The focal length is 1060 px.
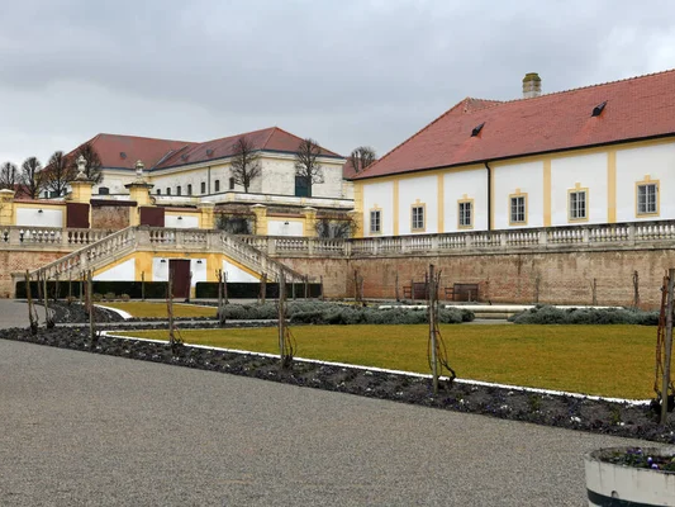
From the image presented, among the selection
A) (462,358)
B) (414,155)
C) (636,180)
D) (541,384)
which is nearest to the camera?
(541,384)

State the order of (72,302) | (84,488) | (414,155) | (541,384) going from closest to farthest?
(84,488), (541,384), (72,302), (414,155)

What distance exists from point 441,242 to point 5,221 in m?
23.4

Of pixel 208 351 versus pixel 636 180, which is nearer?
pixel 208 351

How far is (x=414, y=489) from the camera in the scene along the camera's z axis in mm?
8342

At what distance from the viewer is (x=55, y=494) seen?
802cm

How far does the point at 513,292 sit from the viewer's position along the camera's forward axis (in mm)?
44693

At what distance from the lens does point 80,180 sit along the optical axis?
62.7 m

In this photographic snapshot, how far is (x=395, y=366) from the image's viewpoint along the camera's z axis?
681 inches

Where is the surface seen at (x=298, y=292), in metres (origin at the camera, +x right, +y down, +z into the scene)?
(-1.80, 1.77, 48.70)

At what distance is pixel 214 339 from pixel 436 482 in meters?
15.0

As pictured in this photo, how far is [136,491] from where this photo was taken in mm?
8182

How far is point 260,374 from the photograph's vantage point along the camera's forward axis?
1635cm

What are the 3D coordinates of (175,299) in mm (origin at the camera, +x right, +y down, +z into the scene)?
(-7117, 2029, 46657)

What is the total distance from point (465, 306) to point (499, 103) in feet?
83.2

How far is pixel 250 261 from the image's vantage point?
5022 cm

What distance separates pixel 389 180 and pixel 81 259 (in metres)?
20.6

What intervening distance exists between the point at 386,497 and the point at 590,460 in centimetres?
290

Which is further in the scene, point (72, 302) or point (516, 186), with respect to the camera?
point (516, 186)

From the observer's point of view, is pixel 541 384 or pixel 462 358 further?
pixel 462 358

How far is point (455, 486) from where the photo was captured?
8.52 meters

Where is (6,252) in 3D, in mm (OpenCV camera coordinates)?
(-14288, -27, 45874)

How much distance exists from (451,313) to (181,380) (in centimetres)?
1502
